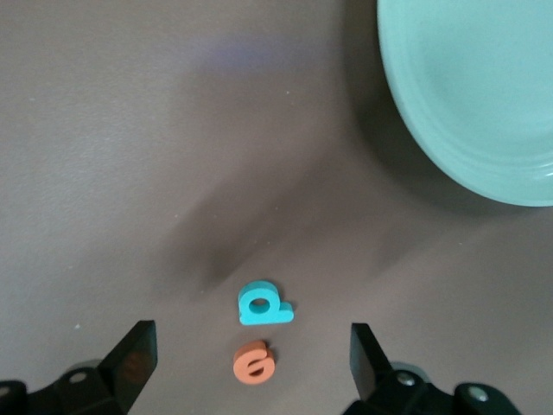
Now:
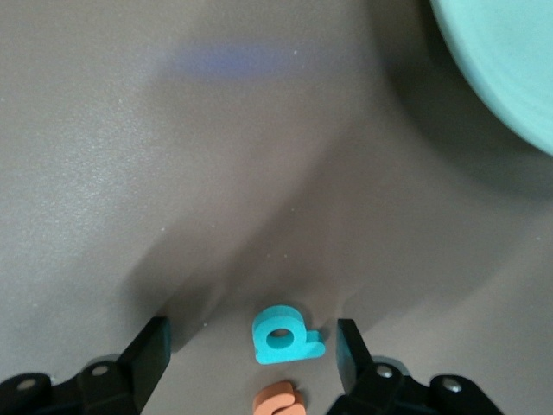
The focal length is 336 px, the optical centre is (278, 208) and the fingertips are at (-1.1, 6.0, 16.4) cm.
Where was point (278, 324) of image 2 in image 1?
[259, 295]
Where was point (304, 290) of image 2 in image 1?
[281, 270]
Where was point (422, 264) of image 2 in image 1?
[372, 256]
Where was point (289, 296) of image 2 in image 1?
[268, 274]
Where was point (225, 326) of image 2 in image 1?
[217, 293]
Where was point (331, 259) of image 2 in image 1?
[303, 248]
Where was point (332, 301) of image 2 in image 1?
[301, 281]
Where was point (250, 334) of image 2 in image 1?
[236, 300]
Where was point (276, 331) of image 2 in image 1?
[257, 300]
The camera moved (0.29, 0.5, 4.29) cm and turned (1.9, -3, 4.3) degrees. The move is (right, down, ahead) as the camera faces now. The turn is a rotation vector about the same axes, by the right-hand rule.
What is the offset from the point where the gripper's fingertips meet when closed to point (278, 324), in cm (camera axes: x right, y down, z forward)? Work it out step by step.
Match in image 1: (259, 295)
Lens distortion: small
Without the rotation = (259, 295) rotated by (-1.9, 3, -4.3) degrees = (284, 307)
Parallax in y = 307 - 324 = -17 px
Pixels from centre = 307 - 208 = 99 px
Depth = (focal length * move down - pixels from centre * move ahead) / parallax = (336 * 0.5 - 99 * 4.29) / (-17) = (168 - 424.71) / (-17) = -256.71 / (-17) = 15.1 cm
Right of the camera = (x - centre x) * depth / focal length = (278 - 278) * 15.1 / 336 = 0.0 cm
Down from the camera = (y - centre y) * depth / focal length = (324 - 208) * 15.1 / 336 = 5.2 cm
From the fingertips = (right, down, depth) - fingertips = (0.0, 5.2, 15.1) - (-1.1, 6.0, 16.4) = (1.1, -0.8, -1.3) cm
Would closing now pinch that exact spot? yes
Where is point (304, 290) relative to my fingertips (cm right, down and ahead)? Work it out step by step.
Match in image 1: (281, 270)
Lens distortion: small
Without the rotation = (281, 270) rotated by (-1.9, 3, -4.3) degrees = (304, 281)
Parallax in y = 281 - 290 = -9 px, too small to triangulate
Depth ~ 14.9 cm
Right of the camera = (x - centre x) * depth / focal length = (304 - 278) * 14.9 / 336 = 1.2 cm
Down from the camera = (y - centre y) * depth / focal length = (290 - 208) * 14.9 / 336 = 3.6 cm
From the fingertips = (right, down, depth) - fingertips = (1.2, 3.6, 14.9) - (-1.1, 6.0, 16.4) = (2.3, -2.4, -1.5) cm
Would closing now pinch that exact spot? no
